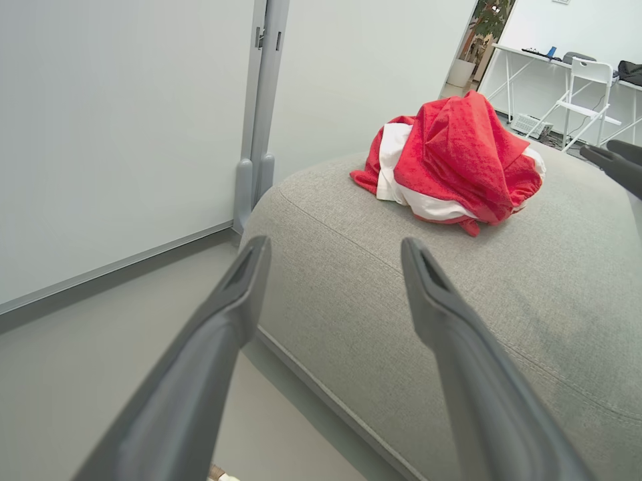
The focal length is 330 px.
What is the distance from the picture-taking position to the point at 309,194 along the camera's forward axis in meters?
0.448

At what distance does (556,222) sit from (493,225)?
162mm

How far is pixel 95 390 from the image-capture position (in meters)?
0.495

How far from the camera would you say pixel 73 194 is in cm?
49.0

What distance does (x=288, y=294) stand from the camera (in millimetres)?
443

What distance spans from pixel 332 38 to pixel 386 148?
457 millimetres

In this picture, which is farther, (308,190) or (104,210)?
(104,210)

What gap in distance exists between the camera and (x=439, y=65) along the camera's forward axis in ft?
3.969

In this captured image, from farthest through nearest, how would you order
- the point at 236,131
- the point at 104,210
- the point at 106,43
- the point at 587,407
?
the point at 236,131, the point at 104,210, the point at 106,43, the point at 587,407

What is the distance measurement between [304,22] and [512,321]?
2.157 feet

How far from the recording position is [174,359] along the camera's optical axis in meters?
0.065

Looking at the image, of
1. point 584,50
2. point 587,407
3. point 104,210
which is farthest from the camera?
point 584,50

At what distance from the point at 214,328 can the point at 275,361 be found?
0.572 meters

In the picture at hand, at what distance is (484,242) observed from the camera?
0.399 metres

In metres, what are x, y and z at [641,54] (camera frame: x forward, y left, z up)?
(2.465, -2.671, 1.550)

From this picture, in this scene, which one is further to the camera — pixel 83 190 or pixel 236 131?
pixel 236 131

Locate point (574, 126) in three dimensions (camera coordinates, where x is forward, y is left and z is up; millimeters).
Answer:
(2723, -2229, 1000)

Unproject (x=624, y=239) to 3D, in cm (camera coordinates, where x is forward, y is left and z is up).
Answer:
(51.5, -50.4, 0.1)

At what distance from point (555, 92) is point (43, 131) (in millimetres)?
3874

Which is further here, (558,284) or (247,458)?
(247,458)

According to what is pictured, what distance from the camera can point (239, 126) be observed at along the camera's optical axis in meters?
0.665

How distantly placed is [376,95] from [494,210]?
74.2cm

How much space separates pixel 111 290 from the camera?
64.3 centimetres
